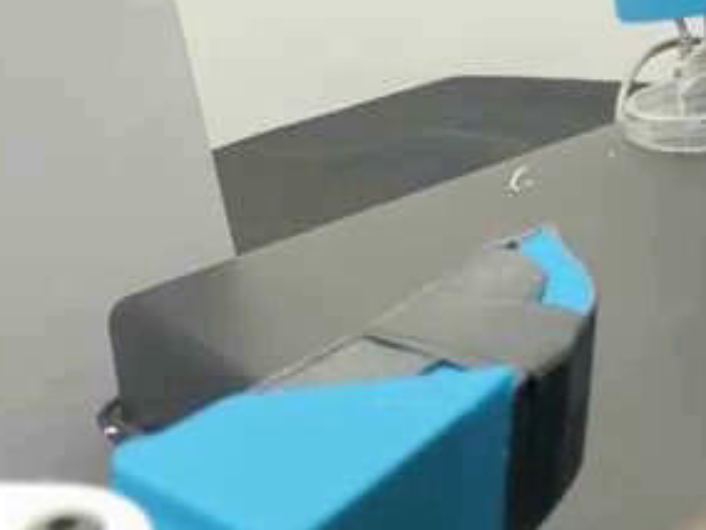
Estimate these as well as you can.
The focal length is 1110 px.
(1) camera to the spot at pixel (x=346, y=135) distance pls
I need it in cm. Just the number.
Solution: 107.9
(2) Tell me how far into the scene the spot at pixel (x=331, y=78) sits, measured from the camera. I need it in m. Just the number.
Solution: 1.235
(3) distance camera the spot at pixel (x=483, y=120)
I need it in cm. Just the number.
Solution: 102.9
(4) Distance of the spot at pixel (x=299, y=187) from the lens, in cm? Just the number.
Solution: 94.1
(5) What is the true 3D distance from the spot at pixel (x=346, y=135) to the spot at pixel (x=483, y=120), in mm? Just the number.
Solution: 139
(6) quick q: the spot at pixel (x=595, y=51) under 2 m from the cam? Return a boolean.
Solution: true
